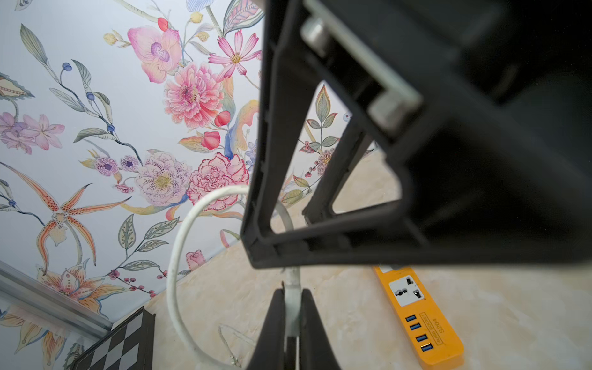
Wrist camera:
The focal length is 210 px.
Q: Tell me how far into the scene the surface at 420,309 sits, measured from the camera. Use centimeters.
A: Somewhere near 28.2cm.
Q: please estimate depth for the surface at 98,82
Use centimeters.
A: I'd estimate 38.0cm.
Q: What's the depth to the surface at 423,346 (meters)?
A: Approximately 0.256m.
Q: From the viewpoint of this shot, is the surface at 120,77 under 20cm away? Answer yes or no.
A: no
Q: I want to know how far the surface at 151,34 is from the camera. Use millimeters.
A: 381mm from the camera.
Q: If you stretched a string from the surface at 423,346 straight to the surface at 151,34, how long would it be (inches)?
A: Looks like 24.0in.
